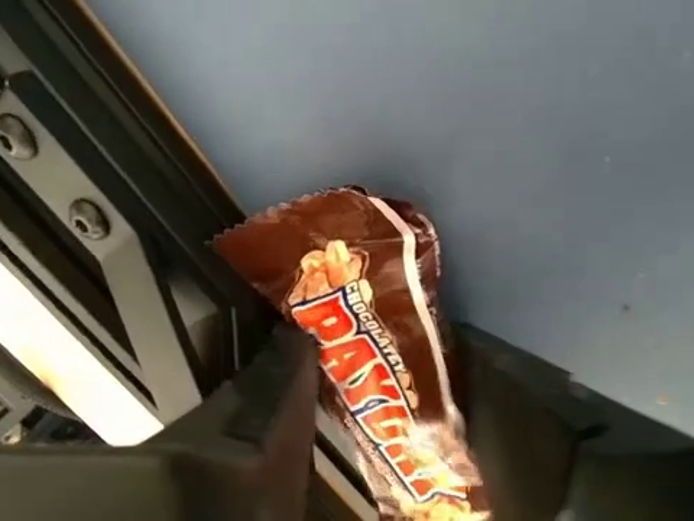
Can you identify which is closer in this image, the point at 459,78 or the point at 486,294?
the point at 459,78

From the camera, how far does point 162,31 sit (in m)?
0.091

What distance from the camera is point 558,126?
74 mm

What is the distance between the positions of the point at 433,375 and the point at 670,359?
1.79 inches

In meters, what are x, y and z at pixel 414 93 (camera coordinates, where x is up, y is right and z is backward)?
(0.028, 0.011, -0.080)

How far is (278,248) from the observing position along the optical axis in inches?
3.60

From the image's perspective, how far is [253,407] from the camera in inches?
2.57

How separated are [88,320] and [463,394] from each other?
9.3 centimetres

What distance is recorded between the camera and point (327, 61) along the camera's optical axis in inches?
3.24

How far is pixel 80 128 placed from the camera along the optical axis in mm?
93

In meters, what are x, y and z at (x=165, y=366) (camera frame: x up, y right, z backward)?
(-0.022, -0.037, -0.094)

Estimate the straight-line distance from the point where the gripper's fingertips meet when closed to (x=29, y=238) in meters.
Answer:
0.090

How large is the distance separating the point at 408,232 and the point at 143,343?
0.059 meters

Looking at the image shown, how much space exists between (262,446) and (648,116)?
7.1cm

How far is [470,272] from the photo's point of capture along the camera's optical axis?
0.096 meters

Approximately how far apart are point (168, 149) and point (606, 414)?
0.096 m

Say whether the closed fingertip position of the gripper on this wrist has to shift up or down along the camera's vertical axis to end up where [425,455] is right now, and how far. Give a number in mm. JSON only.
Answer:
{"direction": "down", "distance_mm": 20}

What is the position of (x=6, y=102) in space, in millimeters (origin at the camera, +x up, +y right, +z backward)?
(31, -66, -88)

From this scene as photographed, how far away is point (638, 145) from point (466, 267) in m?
0.037

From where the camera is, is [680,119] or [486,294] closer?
[680,119]

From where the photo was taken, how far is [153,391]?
0.320 ft

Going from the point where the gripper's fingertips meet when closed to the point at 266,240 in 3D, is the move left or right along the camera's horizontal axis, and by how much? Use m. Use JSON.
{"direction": "left", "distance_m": 0.023}

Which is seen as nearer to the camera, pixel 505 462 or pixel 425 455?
pixel 505 462

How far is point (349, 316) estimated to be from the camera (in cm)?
8.9

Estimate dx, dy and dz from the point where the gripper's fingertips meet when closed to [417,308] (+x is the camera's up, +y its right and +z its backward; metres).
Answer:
(0.011, 0.006, 0.022)
